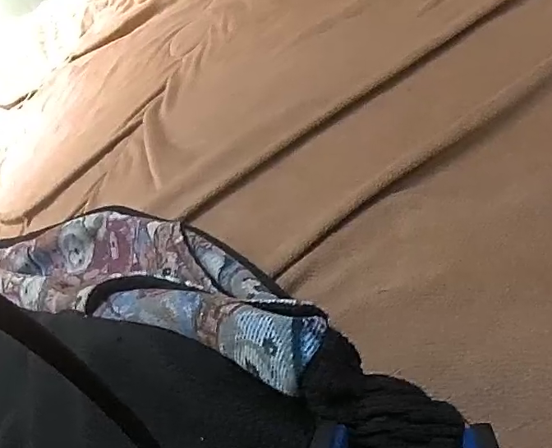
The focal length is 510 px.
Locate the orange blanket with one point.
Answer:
(492,125)

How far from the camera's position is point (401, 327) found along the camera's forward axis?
6.94 inches

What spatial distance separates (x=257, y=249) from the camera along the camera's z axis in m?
0.233

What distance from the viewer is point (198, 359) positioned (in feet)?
0.488

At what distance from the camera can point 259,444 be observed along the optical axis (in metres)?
0.125

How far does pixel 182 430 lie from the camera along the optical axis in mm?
133

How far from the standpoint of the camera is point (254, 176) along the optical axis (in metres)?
0.269

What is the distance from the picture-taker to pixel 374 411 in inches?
4.52

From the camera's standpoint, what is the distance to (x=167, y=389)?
14.3 centimetres
